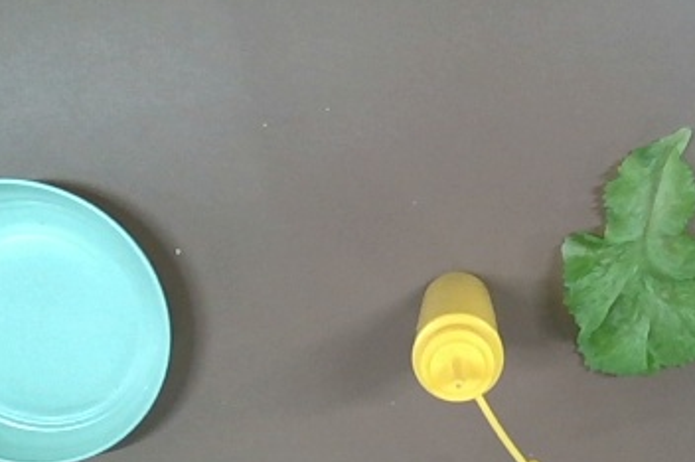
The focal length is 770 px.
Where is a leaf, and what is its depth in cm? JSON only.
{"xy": [648, 299], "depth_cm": 52.4}
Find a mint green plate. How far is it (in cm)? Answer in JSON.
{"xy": [20, 334], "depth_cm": 52.6}
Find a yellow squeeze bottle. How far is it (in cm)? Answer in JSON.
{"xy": [461, 354], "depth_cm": 38.4}
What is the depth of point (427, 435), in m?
0.551
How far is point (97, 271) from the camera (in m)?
0.518
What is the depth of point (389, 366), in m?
0.541
